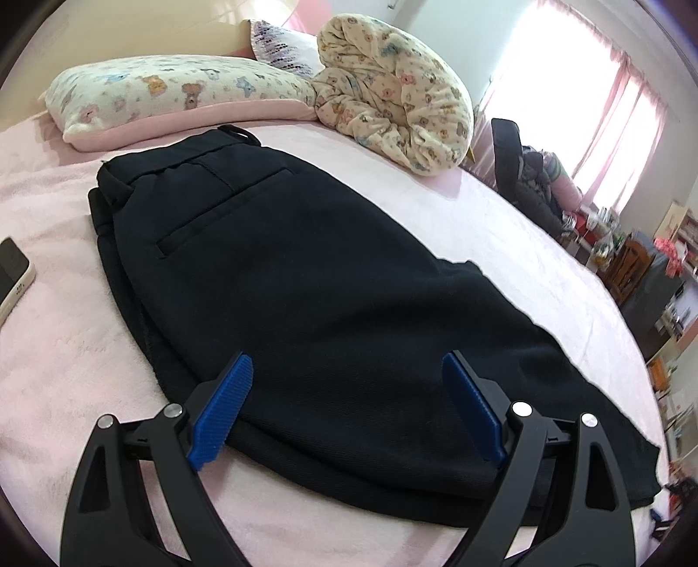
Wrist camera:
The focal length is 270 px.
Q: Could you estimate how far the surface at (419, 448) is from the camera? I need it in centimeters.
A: In this image, the depth of the surface at (419, 448) is roughly 11.0 centimeters.
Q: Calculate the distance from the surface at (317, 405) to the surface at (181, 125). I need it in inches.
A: The segment joining the surface at (317, 405) and the surface at (181, 125) has a length of 15.3 inches.
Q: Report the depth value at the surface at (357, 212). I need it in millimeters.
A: Seen from the camera, the surface at (357, 212) lies at a depth of 217 millimeters.
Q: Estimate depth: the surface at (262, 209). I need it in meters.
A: The camera sees the surface at (262, 209) at a depth of 0.169 meters.
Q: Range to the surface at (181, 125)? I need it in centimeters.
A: The range from the camera to the surface at (181, 125) is 27.2 centimeters.
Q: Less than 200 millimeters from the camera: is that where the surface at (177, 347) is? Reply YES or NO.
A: YES.
